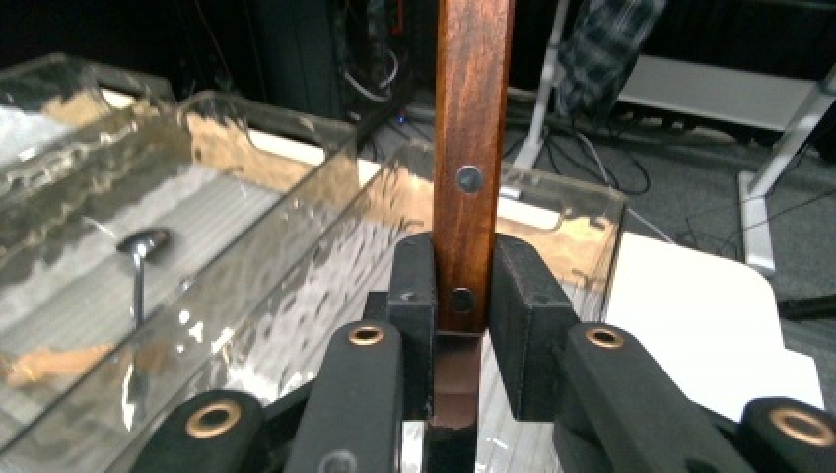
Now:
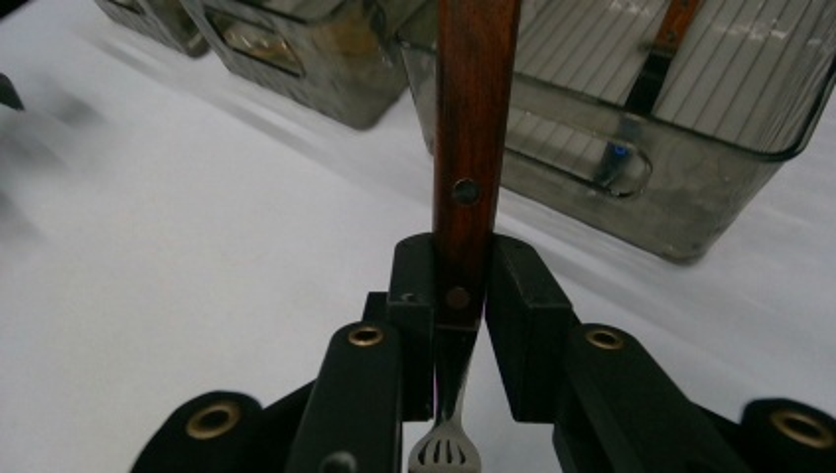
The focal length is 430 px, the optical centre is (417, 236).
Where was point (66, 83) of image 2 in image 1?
out of view
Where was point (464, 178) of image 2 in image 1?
moved
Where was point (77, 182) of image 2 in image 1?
out of view
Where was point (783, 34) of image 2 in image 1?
hidden
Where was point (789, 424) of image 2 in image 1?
on the gripper
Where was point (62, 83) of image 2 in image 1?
out of view
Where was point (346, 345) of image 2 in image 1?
on the gripper
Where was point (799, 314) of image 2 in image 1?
out of view
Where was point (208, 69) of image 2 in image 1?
out of view
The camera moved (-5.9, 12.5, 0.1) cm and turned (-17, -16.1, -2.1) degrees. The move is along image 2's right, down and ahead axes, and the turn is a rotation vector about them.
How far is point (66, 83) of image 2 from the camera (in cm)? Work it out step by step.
Same point in image 1: out of view, so can't triangulate
Estimated depth ~ 37.3 cm
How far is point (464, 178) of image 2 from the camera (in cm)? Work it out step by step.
Same point in image 1: it moved, so can't triangulate
Estimated depth ~ 8.1 cm
